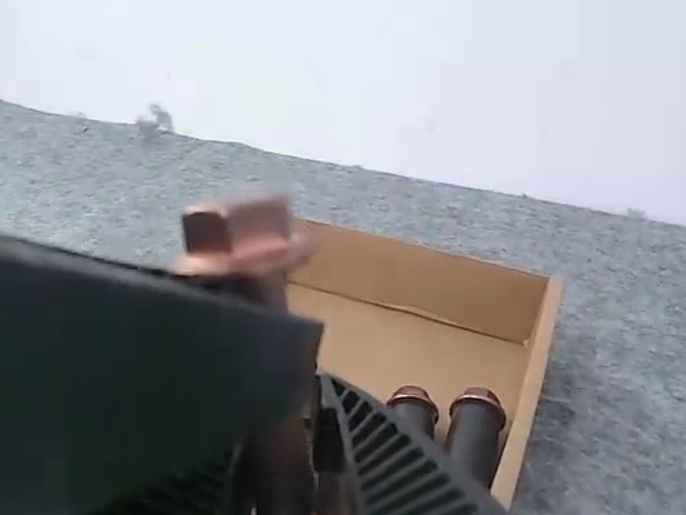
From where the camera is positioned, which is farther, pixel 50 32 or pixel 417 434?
pixel 50 32

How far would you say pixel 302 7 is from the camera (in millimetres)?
418

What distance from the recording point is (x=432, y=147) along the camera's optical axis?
1.401ft

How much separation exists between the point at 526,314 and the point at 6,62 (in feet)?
1.686

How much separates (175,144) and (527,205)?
10.78 inches

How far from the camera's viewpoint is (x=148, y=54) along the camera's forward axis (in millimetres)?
488

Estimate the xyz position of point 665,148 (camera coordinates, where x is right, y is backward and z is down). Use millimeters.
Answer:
(190, -368, -64)

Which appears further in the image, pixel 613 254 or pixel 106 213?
pixel 106 213

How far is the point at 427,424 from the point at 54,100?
481mm

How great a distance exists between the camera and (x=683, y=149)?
1.195 ft

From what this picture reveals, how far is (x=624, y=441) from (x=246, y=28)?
1.170 ft

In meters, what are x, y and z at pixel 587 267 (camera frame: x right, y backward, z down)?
(0.133, -0.340, 0.005)

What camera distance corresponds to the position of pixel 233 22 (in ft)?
1.459

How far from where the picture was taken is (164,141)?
19.71 inches

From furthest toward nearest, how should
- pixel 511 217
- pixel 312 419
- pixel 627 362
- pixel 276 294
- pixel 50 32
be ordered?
pixel 50 32, pixel 511 217, pixel 627 362, pixel 312 419, pixel 276 294

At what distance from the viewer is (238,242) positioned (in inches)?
3.31

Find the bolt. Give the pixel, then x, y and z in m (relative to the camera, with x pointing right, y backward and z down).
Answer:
(238, 240), at (-0.014, -0.084, -0.002)

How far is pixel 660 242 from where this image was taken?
0.363 m
